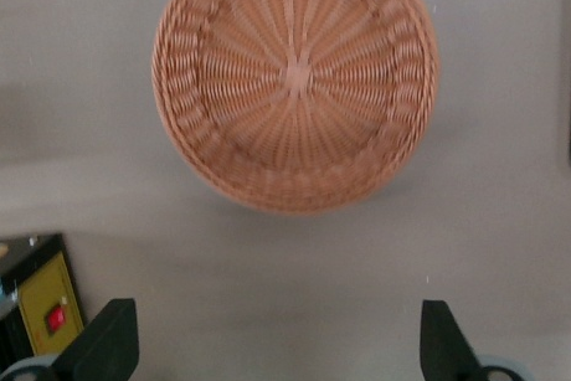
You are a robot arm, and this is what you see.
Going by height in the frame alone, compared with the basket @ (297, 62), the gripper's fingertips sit lower.
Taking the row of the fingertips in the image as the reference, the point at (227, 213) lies above it.
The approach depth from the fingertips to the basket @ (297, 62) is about 38.9 cm.
